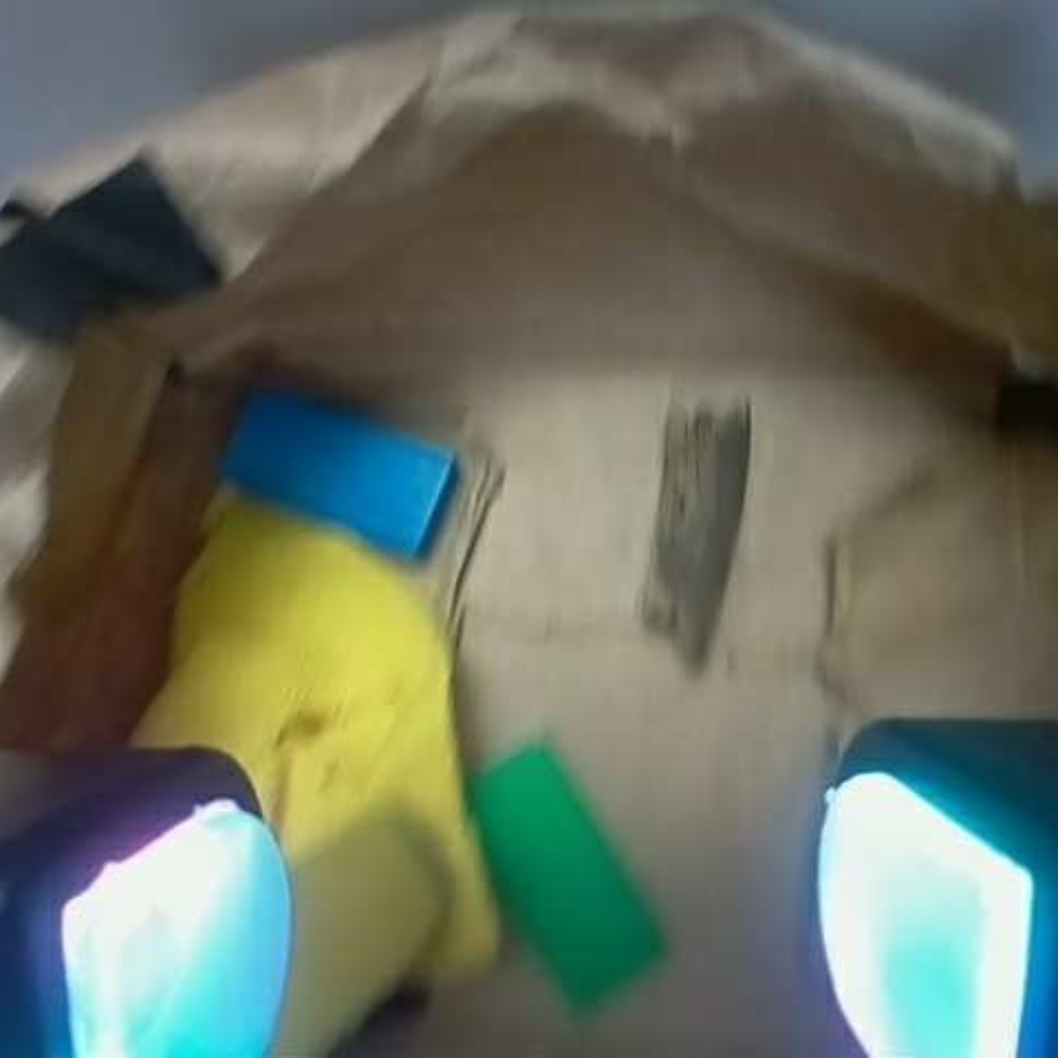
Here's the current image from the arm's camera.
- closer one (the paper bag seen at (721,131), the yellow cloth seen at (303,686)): the paper bag
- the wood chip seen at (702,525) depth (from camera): 7.6 in
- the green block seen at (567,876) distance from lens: 7.0 in
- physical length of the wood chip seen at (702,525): 2.7 in
